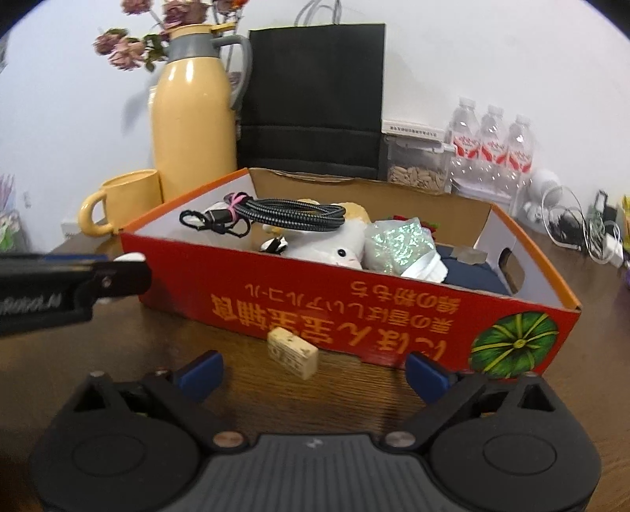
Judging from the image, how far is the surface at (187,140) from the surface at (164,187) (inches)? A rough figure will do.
3
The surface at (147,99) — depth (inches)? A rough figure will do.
22
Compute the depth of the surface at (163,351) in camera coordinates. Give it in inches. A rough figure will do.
7
